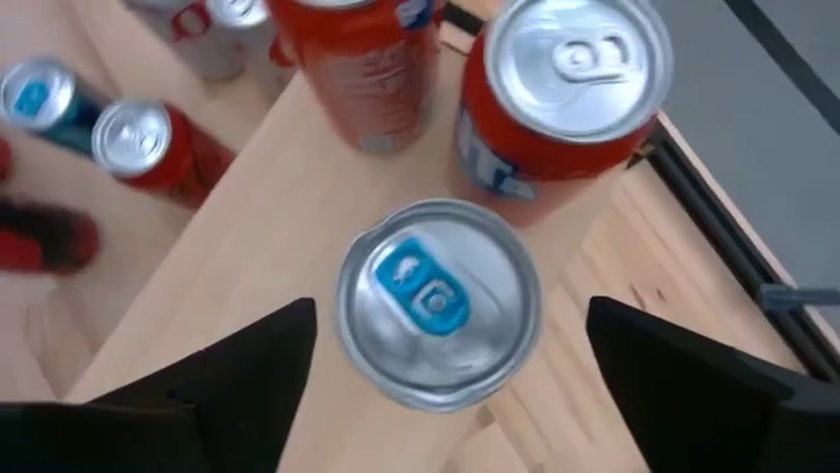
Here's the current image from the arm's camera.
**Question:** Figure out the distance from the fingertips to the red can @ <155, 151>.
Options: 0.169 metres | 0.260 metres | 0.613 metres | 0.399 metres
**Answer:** 0.260 metres

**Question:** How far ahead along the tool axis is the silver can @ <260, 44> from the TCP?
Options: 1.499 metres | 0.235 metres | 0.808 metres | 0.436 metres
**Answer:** 0.235 metres

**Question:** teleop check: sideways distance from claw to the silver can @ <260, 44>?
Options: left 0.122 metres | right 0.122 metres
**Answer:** left 0.122 metres

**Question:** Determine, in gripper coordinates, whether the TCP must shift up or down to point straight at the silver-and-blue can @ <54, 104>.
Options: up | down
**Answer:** up

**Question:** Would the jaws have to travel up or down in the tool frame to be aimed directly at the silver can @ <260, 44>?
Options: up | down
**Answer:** up

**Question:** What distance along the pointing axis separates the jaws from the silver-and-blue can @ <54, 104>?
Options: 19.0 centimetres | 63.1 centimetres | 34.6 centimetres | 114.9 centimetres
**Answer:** 19.0 centimetres

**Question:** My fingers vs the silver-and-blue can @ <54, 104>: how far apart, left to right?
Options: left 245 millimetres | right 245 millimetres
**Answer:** left 245 millimetres

